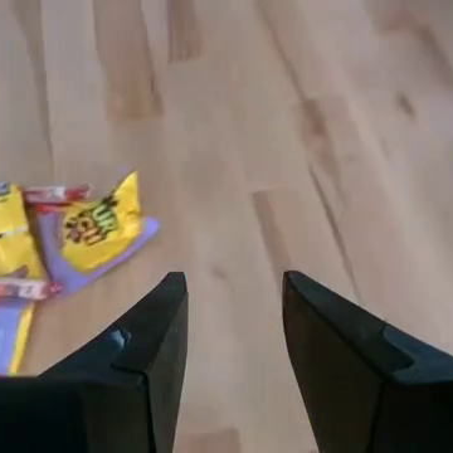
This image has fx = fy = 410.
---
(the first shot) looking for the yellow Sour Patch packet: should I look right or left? Left
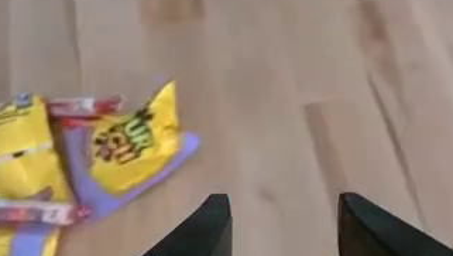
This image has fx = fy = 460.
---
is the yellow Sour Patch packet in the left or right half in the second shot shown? Left
